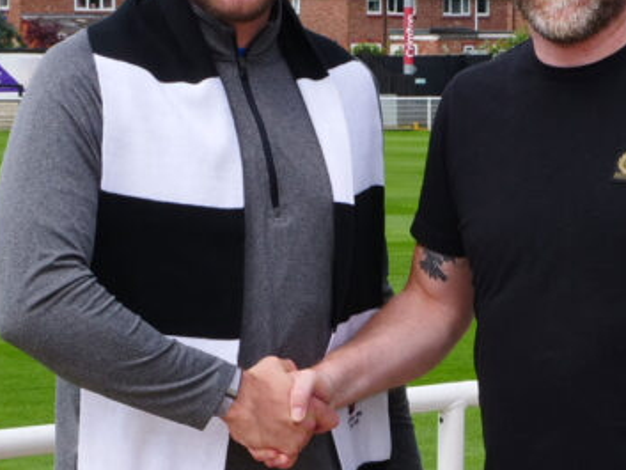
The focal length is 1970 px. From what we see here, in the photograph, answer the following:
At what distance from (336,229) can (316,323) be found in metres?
0.15

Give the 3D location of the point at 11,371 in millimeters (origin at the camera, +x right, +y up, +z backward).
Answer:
(-1782, -809, -11799)

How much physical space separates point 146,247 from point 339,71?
52 cm

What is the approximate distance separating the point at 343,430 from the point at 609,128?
2.05ft

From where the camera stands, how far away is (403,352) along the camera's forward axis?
308 cm

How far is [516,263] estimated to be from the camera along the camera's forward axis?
2.97 m

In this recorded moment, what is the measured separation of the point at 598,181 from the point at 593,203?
0.03m

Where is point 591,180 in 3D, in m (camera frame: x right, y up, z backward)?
(0.41, 0.08, -2.90)

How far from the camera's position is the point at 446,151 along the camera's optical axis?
3.17m

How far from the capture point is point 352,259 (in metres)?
3.07

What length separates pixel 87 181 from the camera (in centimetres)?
281

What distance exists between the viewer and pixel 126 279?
2873mm

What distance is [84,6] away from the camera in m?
77.1

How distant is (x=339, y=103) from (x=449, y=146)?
19 cm

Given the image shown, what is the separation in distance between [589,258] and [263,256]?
19.0 inches

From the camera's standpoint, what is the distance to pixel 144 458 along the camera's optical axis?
9.53ft

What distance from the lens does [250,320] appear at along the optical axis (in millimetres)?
2950

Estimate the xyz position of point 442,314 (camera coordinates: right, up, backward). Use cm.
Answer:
(21, -13, -320)
